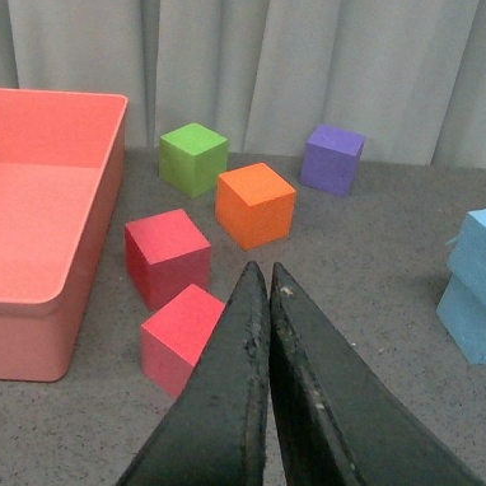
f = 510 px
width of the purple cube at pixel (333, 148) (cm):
6.4
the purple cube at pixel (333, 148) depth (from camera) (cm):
61.1
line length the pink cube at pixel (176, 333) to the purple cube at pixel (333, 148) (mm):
336
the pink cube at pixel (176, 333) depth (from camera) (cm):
36.8
